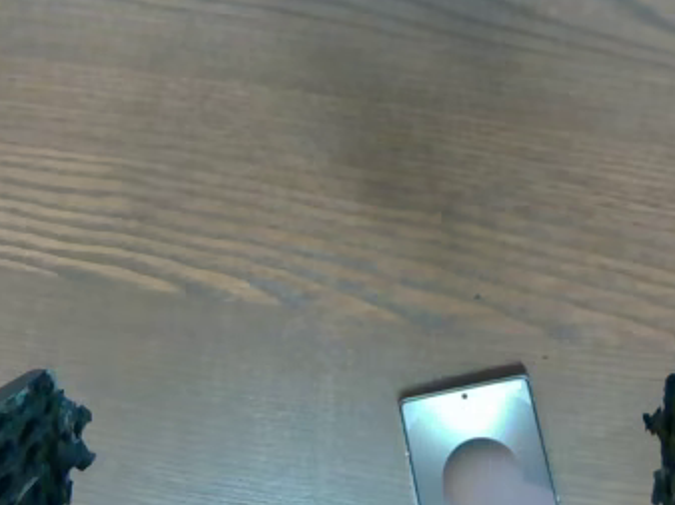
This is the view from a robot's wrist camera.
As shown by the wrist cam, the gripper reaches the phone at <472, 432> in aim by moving down.
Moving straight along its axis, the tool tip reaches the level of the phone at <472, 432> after 195mm.
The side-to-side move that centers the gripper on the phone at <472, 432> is 51mm right.
